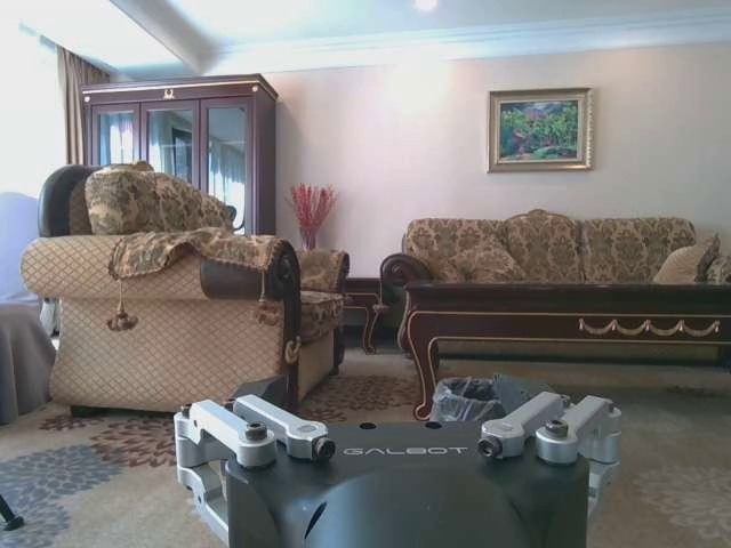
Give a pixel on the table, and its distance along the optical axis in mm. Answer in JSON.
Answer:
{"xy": [571, 314], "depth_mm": 1578}

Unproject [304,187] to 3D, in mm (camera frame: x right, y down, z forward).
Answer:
(-495, -738, 3598)

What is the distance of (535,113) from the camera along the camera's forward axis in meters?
3.541

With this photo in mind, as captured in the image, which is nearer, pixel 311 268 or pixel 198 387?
pixel 198 387

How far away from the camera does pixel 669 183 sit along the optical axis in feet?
11.183

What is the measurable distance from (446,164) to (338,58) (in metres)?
1.287

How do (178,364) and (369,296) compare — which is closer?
(178,364)

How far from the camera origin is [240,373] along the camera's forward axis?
1530mm

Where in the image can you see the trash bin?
(466, 399)

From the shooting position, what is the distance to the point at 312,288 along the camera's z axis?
223.4cm

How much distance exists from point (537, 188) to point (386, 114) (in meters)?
1.367

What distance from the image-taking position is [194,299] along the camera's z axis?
1.482 m

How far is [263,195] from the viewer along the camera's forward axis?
361.8 centimetres

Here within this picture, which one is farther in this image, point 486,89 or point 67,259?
point 486,89

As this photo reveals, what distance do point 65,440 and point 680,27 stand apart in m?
4.577

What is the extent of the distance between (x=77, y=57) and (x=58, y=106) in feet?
1.620

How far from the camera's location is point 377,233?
12.326ft

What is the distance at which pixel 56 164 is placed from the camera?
11.265 ft

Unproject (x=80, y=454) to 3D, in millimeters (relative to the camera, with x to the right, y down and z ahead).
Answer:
(-852, 522, 1330)
